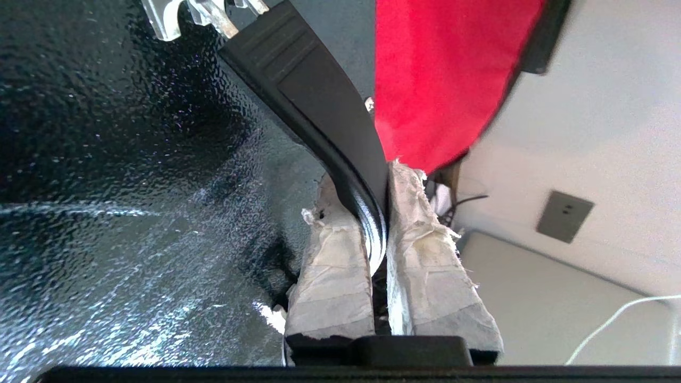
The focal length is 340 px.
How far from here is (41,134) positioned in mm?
112

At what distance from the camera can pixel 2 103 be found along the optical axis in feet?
0.340

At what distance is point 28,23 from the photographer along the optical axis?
0.103 m

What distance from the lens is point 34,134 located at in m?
0.110

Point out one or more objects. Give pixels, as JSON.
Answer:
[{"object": "case handle", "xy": [320, 100]}]

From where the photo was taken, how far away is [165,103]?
140mm

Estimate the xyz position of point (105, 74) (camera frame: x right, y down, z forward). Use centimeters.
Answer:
(-8.6, -4.3, 12.2)

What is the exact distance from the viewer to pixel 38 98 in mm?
110

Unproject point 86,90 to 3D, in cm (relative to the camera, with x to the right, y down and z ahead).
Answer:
(-9.0, -3.6, 12.0)

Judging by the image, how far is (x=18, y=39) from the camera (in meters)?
0.103

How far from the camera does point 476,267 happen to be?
1.065 meters
